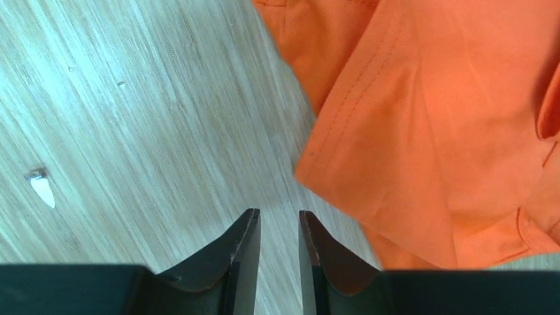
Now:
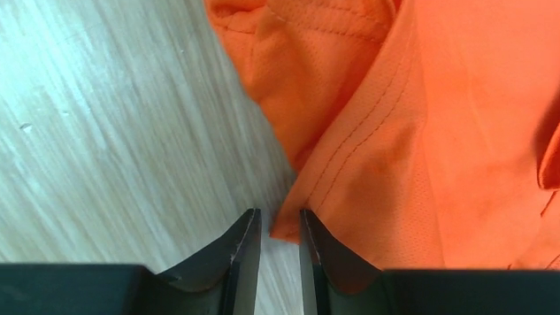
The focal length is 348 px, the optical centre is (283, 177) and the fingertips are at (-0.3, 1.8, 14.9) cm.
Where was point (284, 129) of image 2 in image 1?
[310, 81]
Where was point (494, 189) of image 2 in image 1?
[495, 140]
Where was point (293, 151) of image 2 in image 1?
[317, 100]
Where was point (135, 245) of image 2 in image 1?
[196, 181]
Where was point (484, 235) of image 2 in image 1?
[488, 181]
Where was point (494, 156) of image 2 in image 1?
[494, 110]
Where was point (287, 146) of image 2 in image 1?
[312, 96]
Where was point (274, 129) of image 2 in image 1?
[301, 84]
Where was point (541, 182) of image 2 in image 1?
[540, 133]
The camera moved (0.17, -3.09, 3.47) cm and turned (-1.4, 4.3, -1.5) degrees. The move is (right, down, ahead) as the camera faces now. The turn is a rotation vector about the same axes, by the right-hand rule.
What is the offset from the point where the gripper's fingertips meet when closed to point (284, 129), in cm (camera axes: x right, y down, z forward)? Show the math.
Match in image 1: (310, 81)
Lens distortion: small
Without the rotation = (310, 81) rotated by (1.4, -4.3, 1.5) degrees = (287, 73)
Parallax in y = 73 - 129 = -56 px
Pixels from centre = 73 - 177 = -104 px
Depth = (focal length * move down - pixels from centre * move ahead) / parallax = (348 * (-3.09) - (-104) * 3.47) / (-56) = (-1075.32 - (-360.88)) / (-56) = -714.44 / (-56) = 12.8 cm
Right of the camera = (x - centre x) * depth / focal length = (284 - 283) * 12.8 / 348 = 0.0 cm
Down from the camera = (y - centre y) * depth / focal length = (129 - 177) * 12.8 / 348 = -1.8 cm
Offset = (right, down, depth) - fingertips = (0.0, -1.8, 12.8) - (-0.3, 1.8, 14.9) = (0.3, -3.6, -2.1) cm
Between the fingers? no
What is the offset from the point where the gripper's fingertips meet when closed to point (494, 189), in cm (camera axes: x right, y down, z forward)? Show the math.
Match in image 1: (495, 140)
Lens distortion: small
Without the rotation = (495, 140) rotated by (1.4, -4.3, 1.5) degrees = (462, 138)
Parallax in y = 138 - 189 = -51 px
Pixels from centre = 138 - 177 = -39 px
Depth = (focal length * move down - pixels from centre * move ahead) / parallax = (348 * (-3.09) - (-39) * 3.47) / (-51) = (-1075.32 - (-135.33)) / (-51) = -939.99 / (-51) = 18.4 cm
Right of the camera = (x - centre x) * depth / focal length = (494 - 283) * 18.4 / 348 = 11.2 cm
Down from the camera = (y - centre y) * depth / focal length = (189 - 177) * 18.4 / 348 = 0.6 cm
Offset = (right, down, depth) - fingertips = (11.2, 0.6, 18.4) - (-0.3, 1.8, 14.9) = (11.5, -1.2, 3.5) cm
Between the fingers? no
